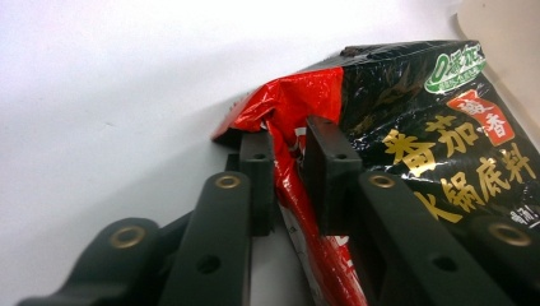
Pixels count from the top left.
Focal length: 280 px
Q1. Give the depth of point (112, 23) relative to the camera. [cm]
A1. Estimated at 11.5 cm.

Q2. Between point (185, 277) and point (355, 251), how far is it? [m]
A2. About 0.046 m.

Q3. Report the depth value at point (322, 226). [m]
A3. The camera is 0.080 m from point (322, 226).

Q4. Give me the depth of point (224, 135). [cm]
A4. 10.7 cm, roughly.

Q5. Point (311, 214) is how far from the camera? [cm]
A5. Maybe 8.8 cm.

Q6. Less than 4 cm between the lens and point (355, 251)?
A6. No

